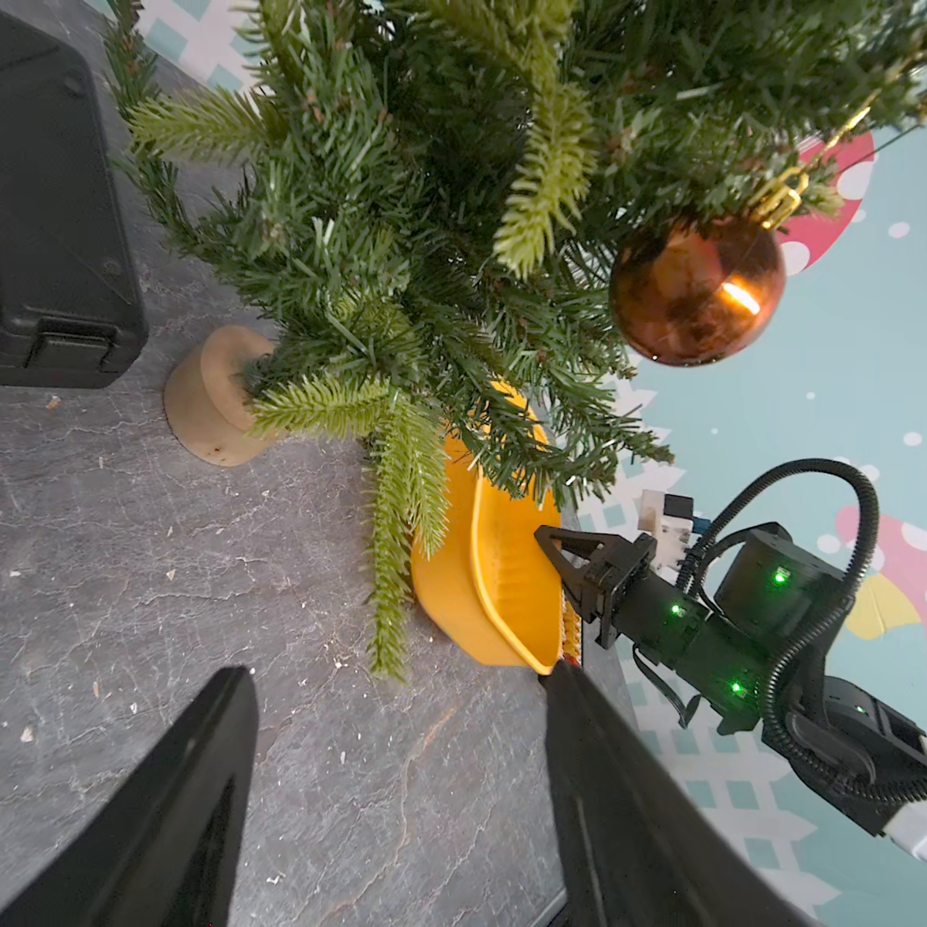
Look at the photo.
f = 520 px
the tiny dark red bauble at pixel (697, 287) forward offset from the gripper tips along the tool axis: 4 in.
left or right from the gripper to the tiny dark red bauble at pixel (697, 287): Right.
